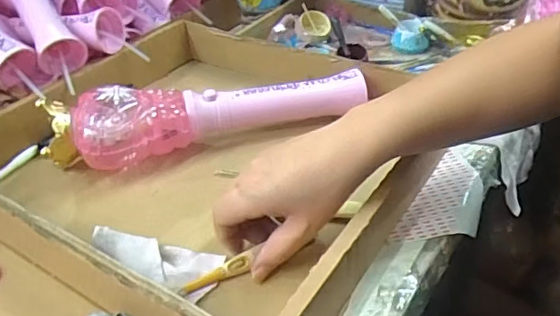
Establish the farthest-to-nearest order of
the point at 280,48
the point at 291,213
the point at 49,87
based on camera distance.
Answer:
1. the point at 280,48
2. the point at 49,87
3. the point at 291,213

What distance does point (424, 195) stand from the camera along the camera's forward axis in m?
0.452

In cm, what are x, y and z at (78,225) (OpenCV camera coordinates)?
(-17.1, 5.7, 43.8)

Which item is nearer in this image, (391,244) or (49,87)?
(391,244)

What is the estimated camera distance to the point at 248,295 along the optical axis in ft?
1.228

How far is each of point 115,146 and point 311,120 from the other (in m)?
0.197

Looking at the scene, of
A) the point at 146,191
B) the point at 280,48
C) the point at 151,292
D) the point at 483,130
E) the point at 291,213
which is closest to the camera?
the point at 151,292

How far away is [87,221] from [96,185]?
4.7 centimetres

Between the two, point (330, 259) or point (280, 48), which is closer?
point (330, 259)

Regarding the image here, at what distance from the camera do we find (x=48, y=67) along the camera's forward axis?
0.557 m

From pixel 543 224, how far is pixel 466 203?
1.461 feet

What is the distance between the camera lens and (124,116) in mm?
467

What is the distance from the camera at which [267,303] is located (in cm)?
36.9

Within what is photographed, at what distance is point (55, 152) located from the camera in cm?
45.5

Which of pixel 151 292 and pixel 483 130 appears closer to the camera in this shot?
pixel 151 292

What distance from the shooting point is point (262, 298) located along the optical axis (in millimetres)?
372

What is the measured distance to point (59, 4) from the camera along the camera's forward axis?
24.52 inches

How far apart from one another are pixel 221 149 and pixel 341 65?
0.164m

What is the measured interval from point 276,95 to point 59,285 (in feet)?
0.854

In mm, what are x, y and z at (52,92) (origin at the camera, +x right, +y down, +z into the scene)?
(-233, -67, 526)

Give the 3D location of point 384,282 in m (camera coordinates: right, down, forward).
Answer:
(0.078, 0.092, 0.380)

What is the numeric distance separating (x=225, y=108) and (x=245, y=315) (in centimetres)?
21.5

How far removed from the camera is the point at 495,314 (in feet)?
3.060
